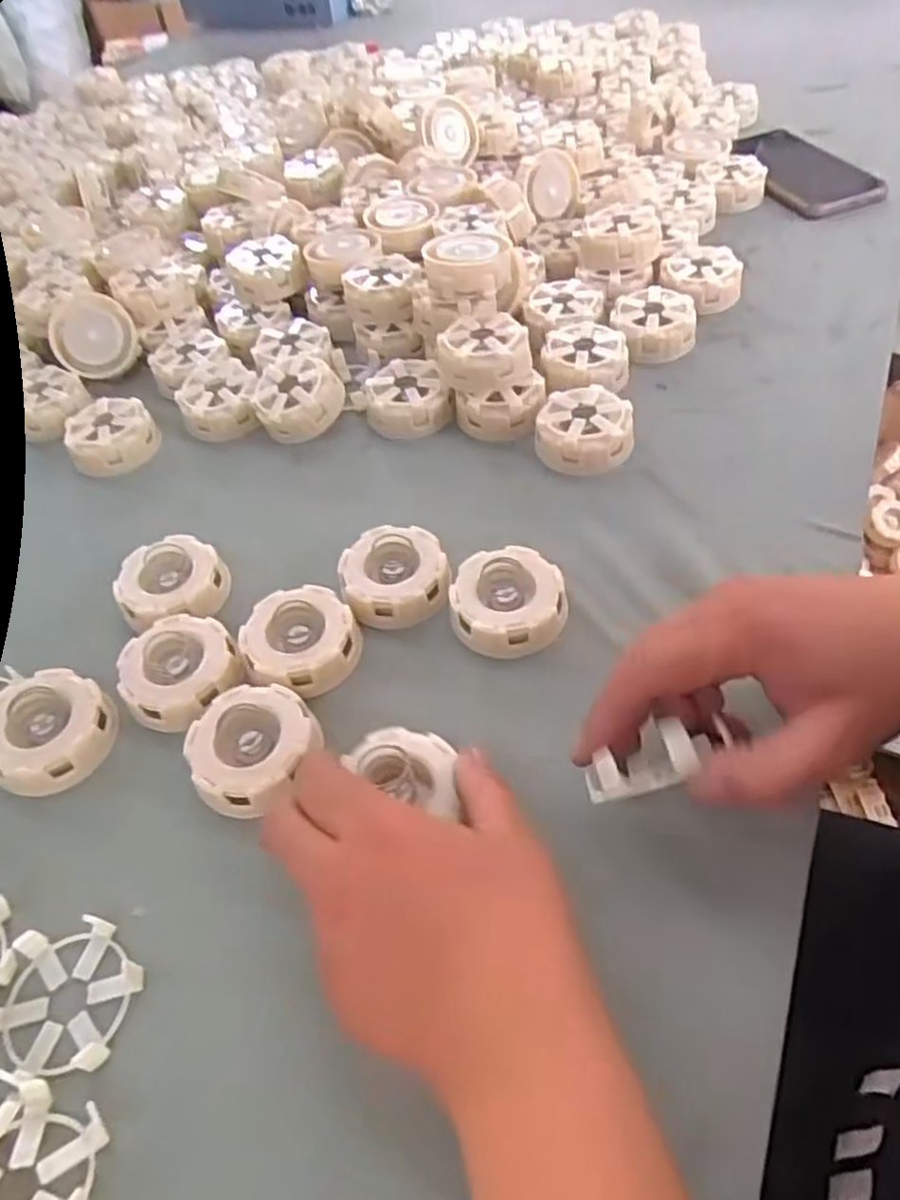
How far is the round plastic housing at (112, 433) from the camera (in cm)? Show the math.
Edge pixels: (62, 438), (161, 438)
Actual span ~ 7.0 cm
Apparent span = 161 - 62 = 99 px
Focal length ~ 740 px
Depth = focal length * actual span / apparent span = 740 * 7.0 / 99 = 52.3 cm
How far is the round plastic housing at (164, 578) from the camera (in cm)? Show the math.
Edge pixels: (112, 584), (231, 584)
Actual span ~ 6.9 cm
Apparent span = 231 - 112 = 119 px
Depth = focal length * actual span / apparent span = 740 * 6.9 / 119 = 42.9 cm
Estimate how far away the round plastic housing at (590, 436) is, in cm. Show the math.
Edge pixels: (534, 430), (634, 430)
Actual span ~ 6.4 cm
Apparent span = 634 - 534 = 100 px
Depth = focal length * actual span / apparent span = 740 * 6.4 / 100 = 47.4 cm
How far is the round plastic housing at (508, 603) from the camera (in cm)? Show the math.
Edge pixels: (449, 605), (568, 605)
Actual span ~ 6.4 cm
Apparent span = 568 - 449 = 119 px
Depth = focal length * actual span / apparent span = 740 * 6.4 / 119 = 39.8 cm
